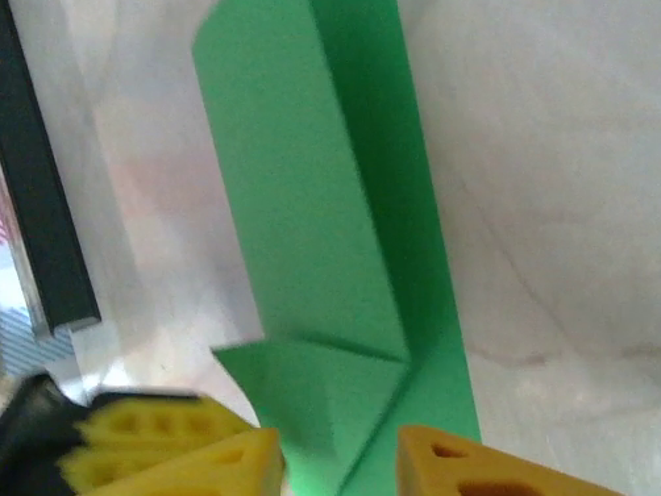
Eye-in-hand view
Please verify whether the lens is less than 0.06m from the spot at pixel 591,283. no
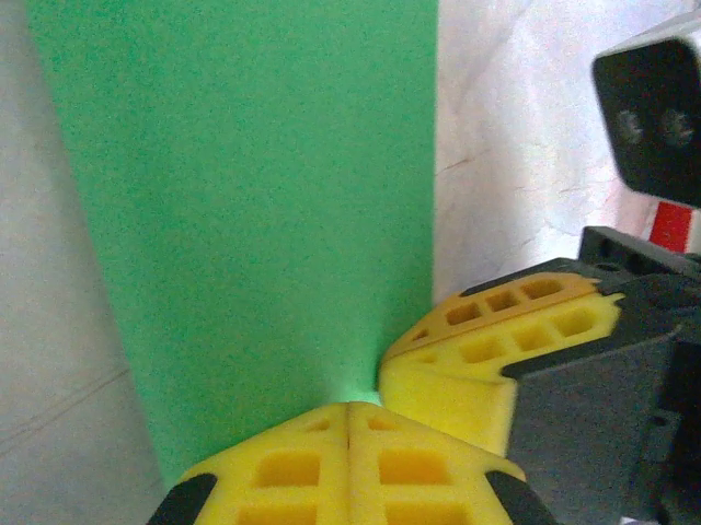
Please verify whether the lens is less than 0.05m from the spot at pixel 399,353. no
